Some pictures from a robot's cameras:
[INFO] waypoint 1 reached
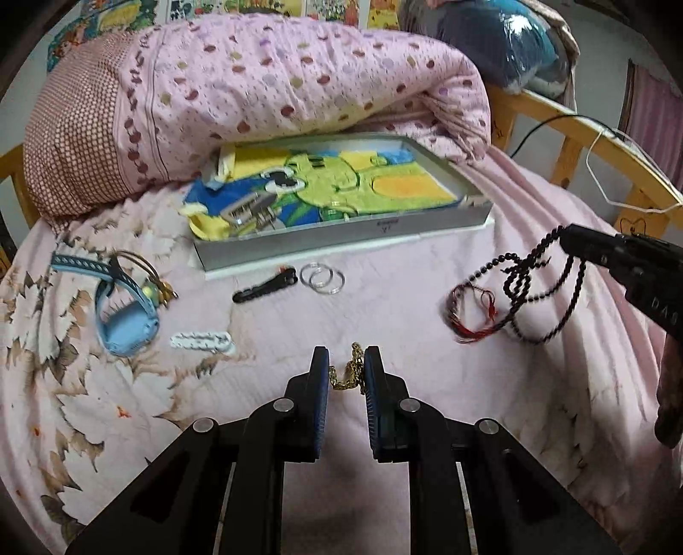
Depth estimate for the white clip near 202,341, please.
That's 17.1 cm.
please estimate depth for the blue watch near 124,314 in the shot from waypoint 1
Somewhere near 16.0 cm.
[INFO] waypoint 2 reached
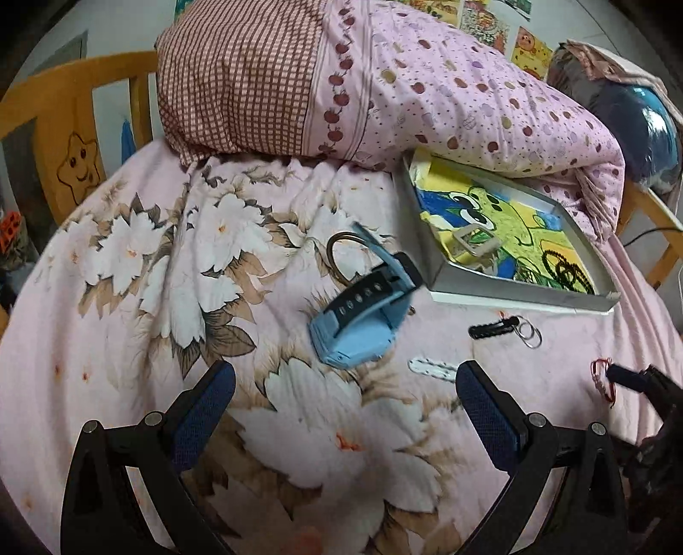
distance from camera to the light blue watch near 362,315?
Estimated at 13.7 cm.
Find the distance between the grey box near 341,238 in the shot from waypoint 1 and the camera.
The camera is 24.8 cm from the grey box near 341,238 in the shot from waypoint 1.
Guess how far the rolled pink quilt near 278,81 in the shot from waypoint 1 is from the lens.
Around 27.2 cm.
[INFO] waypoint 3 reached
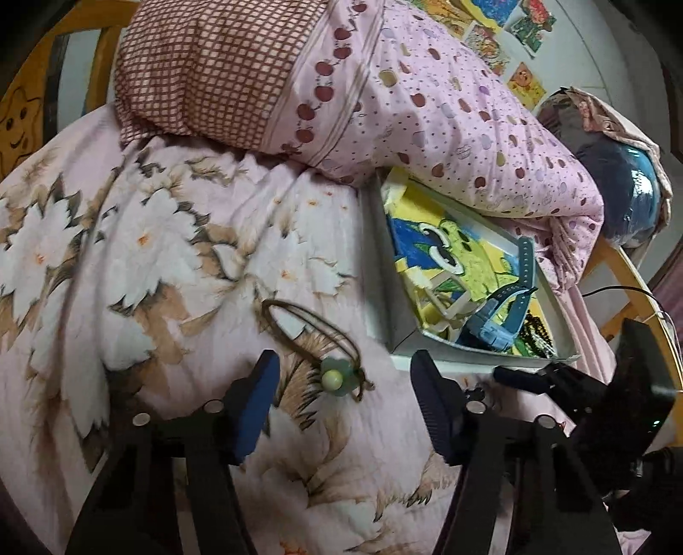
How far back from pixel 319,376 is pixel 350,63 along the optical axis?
Approximately 3.0 cm.
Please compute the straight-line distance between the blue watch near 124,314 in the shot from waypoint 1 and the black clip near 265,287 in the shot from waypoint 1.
12.8 cm
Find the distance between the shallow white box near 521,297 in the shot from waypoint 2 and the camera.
About 22.2 cm.
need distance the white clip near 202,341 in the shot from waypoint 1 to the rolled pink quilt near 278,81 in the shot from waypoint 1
It comes to 34.1 cm.
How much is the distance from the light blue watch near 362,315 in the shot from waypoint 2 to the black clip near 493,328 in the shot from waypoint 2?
approx 14.0 cm
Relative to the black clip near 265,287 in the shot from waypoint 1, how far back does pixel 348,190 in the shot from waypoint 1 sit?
Depth difference is 12.0 cm.
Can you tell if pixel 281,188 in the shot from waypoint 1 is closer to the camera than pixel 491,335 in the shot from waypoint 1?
No
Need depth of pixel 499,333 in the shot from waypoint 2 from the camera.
19.9 cm.
